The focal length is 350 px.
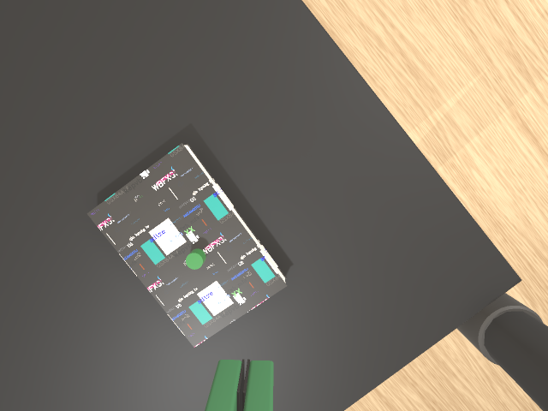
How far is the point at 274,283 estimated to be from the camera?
0.46m

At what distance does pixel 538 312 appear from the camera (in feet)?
4.44

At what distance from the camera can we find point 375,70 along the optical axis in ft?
3.99

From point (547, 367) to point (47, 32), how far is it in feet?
2.26

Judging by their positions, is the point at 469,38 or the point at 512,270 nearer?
the point at 512,270

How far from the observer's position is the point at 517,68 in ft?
3.96

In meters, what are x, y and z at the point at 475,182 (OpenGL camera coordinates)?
(0.737, 0.083, -1.274)

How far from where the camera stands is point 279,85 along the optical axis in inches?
17.35

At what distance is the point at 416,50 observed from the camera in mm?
1202

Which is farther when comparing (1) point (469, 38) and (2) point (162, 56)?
(1) point (469, 38)

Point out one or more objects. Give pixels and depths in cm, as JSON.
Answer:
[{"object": "cap", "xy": [195, 259], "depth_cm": 43.2}, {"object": "book", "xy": [179, 226], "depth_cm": 44.5}]

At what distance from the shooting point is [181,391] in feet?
1.68

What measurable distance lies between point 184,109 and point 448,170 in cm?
111.1

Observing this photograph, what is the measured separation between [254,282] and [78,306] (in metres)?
0.26

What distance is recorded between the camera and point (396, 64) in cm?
121.1

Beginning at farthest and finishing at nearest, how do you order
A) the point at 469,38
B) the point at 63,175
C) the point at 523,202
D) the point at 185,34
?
the point at 523,202 → the point at 469,38 → the point at 63,175 → the point at 185,34

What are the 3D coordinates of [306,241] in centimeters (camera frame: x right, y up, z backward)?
(4.4, -4.8, -47.3)

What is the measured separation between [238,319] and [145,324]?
0.13 m
